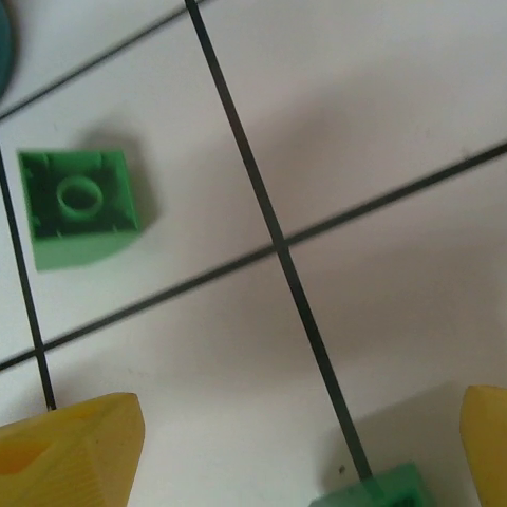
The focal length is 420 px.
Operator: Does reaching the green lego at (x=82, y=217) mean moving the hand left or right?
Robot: Left
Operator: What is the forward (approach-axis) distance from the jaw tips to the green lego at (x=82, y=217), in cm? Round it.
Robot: About 6 cm
